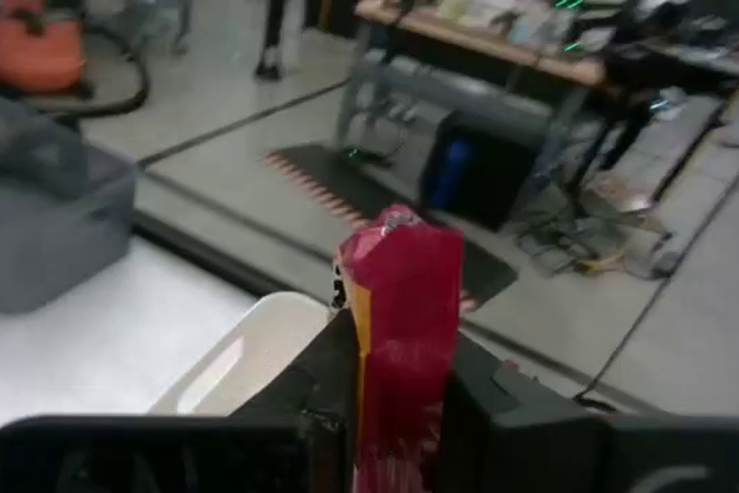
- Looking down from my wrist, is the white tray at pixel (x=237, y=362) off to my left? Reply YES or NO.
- YES
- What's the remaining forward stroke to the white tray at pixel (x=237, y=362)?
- Approx. 134 mm.
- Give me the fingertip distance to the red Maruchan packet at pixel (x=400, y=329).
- 36 mm away.
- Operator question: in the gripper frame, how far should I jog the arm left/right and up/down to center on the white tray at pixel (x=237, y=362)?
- It's 69 mm to the left and 105 mm down.
